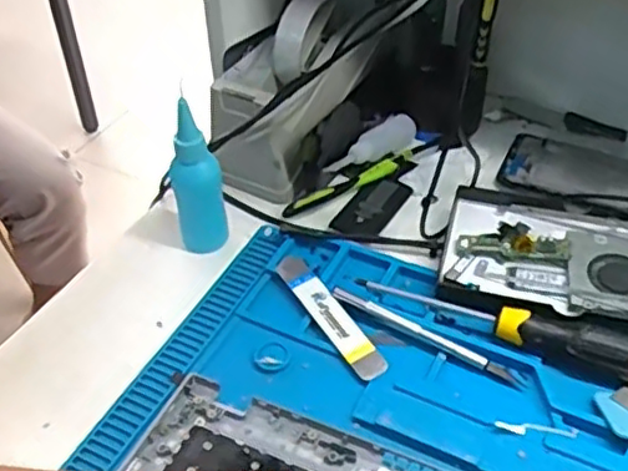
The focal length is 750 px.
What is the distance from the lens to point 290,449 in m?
0.435

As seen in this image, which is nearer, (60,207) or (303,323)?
(303,323)

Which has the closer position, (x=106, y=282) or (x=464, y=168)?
(x=106, y=282)

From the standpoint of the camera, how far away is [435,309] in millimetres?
507

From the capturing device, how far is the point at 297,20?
0.592m

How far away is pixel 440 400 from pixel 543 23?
1.228 feet

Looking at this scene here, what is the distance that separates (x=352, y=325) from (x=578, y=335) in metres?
0.146

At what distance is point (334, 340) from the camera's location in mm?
492

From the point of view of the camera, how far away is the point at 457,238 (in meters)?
0.541

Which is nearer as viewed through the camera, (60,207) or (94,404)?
(94,404)

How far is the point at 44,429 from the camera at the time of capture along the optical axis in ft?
1.497

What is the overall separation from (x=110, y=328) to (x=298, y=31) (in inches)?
10.61

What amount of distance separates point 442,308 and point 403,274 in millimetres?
44

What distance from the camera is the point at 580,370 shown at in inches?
18.21

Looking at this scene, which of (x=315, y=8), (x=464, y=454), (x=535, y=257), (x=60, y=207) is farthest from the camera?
(x=60, y=207)

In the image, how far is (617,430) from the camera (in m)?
0.431

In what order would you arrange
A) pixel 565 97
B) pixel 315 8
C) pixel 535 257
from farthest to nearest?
pixel 565 97 > pixel 315 8 > pixel 535 257

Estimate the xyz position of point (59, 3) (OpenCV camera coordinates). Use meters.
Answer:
(-0.533, -0.487, 1.603)

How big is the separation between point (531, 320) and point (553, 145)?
0.224 m

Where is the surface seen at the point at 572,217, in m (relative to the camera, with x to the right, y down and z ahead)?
(0.191, -0.013, 0.544)

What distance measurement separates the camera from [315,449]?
1.424 feet

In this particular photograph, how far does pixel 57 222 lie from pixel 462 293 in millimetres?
706

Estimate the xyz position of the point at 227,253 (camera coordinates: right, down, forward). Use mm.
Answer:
(-65, 14, 567)
